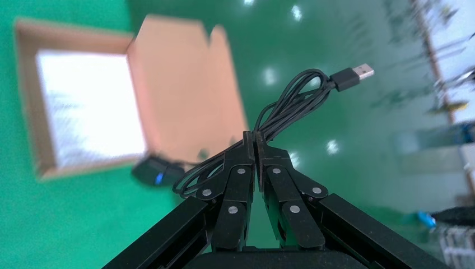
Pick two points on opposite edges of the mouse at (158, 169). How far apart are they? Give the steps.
Real span ≈ 6.0 cm
Edges: (153, 186), (162, 158)
Span in pixels = sqrt((162 - 153)^2 + (186 - 158)^2) = 29 px
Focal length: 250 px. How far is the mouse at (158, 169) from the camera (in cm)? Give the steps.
Depth = focal length * real span / span in pixels = 250 * 6.0 / 29 = 51.7 cm
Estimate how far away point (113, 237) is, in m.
0.435
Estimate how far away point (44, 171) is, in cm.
39.4
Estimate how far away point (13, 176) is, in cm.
36.9
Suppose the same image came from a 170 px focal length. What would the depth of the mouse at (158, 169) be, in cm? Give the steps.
Depth = focal length * real span / span in pixels = 170 * 6.0 / 29 = 35.2 cm
